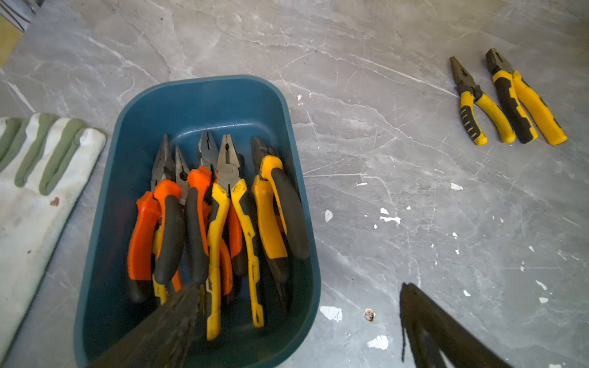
Robot hand: nearer to the storage box at 203,105 or to the pliers at 223,207?
[a] the storage box
[b] the pliers
[b] the pliers
